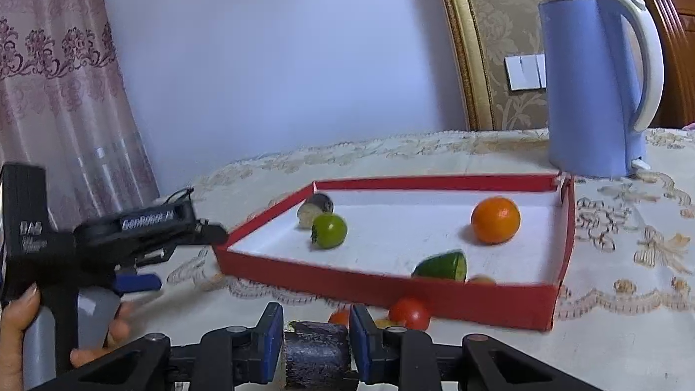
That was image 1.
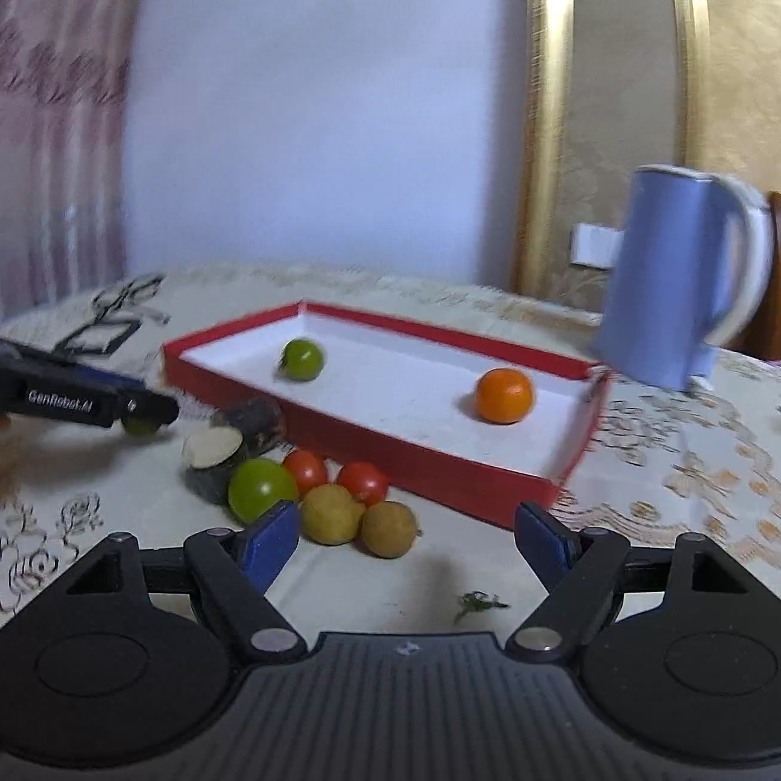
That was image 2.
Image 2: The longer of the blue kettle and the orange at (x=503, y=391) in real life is the blue kettle.
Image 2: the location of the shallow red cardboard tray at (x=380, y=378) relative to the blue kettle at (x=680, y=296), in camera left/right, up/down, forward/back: 0.295 metres left, 0.084 metres down and 0.004 metres back
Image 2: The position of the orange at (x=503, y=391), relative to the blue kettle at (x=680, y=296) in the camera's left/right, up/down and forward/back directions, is 0.207 metres left, 0.097 metres down and 0.074 metres back.
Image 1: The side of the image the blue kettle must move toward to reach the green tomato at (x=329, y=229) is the left.
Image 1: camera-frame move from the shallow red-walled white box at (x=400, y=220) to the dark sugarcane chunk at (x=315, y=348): 0.090 metres left, 0.046 metres down and 0.259 metres back
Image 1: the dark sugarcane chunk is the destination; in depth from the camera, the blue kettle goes closer
